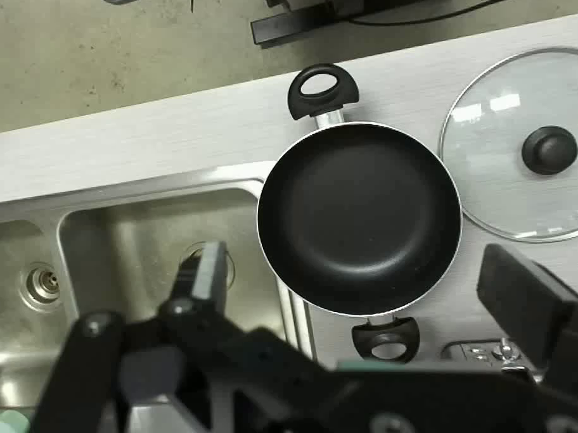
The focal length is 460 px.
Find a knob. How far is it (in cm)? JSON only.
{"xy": [551, 150], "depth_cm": 55.8}
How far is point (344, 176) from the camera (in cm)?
67.0
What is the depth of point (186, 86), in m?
1.623
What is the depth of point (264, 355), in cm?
9.1
